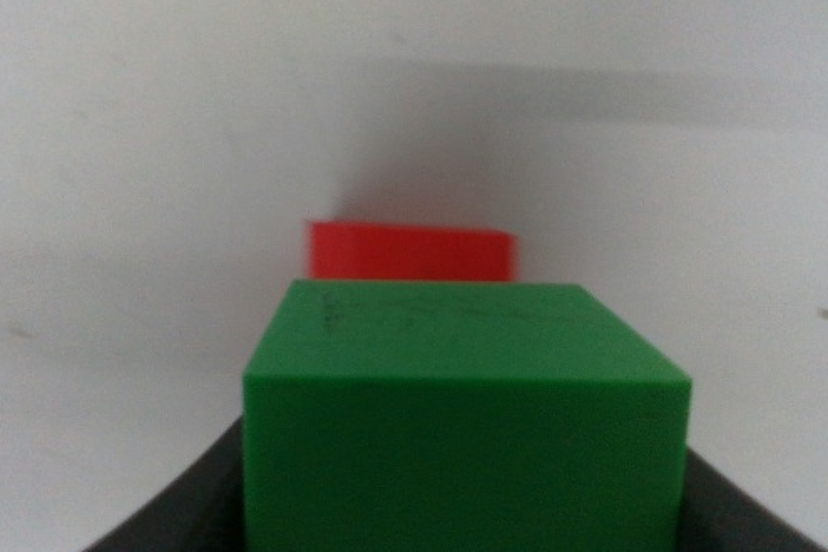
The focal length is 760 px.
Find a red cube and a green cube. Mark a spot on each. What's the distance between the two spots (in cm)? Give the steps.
Red cube: pixel (410, 253), depth ≈ 20.7 cm
Green cube: pixel (467, 440), depth ≈ 8.9 cm
Offset across the image ≈ 2.7 cm
Depth offset = 20.7 - 8.9 = 11.8 cm
Distance = √(offset across the image² + depth offset²) = √(2.7² + 11.8²) = 12.1 cm
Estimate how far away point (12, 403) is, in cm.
23.4
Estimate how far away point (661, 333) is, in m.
0.231
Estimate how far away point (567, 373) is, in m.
0.091
